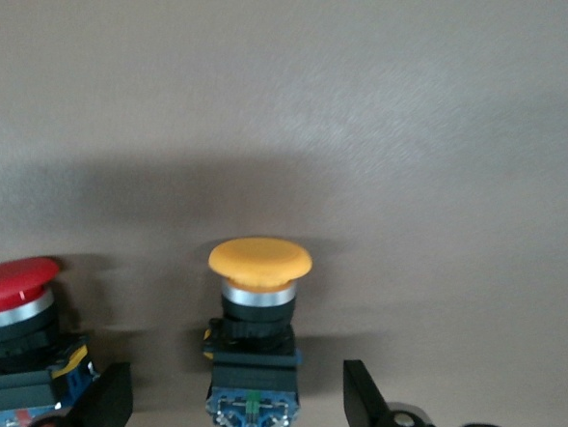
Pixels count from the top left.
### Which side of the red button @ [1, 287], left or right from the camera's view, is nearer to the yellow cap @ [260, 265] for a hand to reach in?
right

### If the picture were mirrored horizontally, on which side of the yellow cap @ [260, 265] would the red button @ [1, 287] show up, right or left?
right

